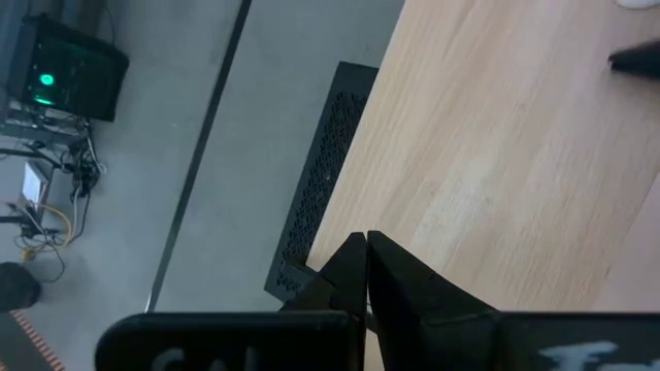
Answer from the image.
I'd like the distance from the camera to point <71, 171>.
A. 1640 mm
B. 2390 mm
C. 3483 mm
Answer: B
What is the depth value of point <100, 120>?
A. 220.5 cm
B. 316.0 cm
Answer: A
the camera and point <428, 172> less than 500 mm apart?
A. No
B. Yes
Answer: B
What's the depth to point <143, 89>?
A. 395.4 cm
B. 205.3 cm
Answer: B
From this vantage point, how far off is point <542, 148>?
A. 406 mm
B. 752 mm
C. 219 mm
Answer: C
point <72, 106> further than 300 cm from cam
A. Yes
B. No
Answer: B
